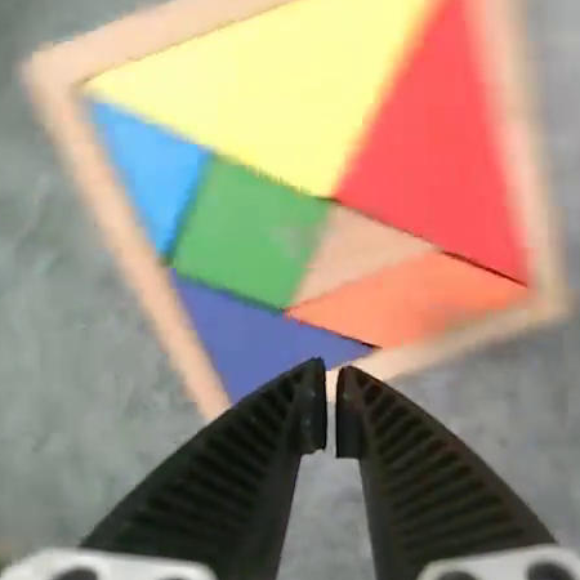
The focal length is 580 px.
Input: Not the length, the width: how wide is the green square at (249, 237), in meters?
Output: Best guess: 0.036 meters.
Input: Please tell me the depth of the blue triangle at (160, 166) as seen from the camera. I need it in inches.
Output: Around 6.4 inches.
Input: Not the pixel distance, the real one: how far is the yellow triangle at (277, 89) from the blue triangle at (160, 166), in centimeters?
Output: About 3.9 centimeters apart.
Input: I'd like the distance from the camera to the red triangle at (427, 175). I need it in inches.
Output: I'd say 6.5 inches.
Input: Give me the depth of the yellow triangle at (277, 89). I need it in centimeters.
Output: Approximately 15.8 centimeters.
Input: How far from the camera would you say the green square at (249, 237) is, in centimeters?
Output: Roughly 17.0 centimeters from the viewpoint.
